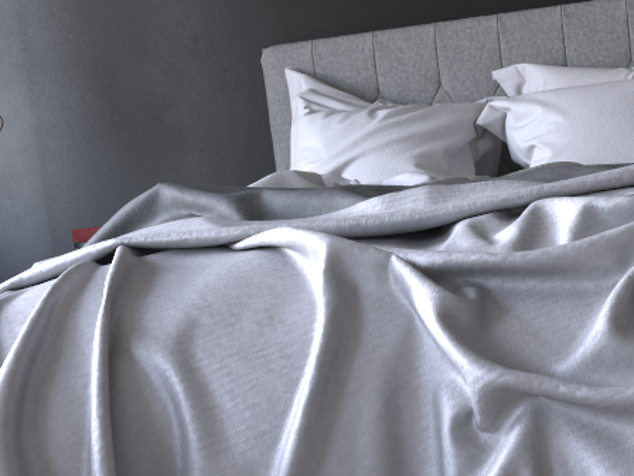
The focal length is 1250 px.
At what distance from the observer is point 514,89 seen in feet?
14.6

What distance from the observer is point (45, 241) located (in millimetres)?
5177

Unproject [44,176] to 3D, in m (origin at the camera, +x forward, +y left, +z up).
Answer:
(5.16, 1.08, 0.24)

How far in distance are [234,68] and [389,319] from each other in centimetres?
298

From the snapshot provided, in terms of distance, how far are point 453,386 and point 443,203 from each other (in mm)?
581

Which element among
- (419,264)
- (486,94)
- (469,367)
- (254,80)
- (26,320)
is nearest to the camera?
(469,367)

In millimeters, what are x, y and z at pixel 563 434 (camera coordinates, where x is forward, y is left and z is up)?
(1880, -376, -299)

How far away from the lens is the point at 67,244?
16.9 feet

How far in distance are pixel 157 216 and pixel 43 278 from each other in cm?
37

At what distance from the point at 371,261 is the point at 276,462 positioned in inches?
14.9

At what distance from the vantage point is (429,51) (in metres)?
4.58

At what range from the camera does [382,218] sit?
2365 millimetres

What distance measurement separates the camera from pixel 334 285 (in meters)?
2.11

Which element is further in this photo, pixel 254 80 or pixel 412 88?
pixel 254 80

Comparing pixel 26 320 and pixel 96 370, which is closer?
pixel 96 370

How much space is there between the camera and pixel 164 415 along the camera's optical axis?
2.10 m

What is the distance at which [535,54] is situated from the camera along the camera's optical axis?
448 cm

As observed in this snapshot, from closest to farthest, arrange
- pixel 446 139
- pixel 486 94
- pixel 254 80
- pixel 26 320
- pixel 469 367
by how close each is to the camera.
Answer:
pixel 469 367 → pixel 26 320 → pixel 446 139 → pixel 486 94 → pixel 254 80

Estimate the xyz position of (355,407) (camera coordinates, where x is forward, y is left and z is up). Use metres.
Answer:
(2.02, -0.06, -0.27)

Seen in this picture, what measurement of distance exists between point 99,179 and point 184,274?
282cm

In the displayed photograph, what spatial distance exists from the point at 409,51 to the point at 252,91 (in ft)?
2.22

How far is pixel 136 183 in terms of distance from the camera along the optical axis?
5068 millimetres

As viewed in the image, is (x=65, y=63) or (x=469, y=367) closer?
(x=469, y=367)
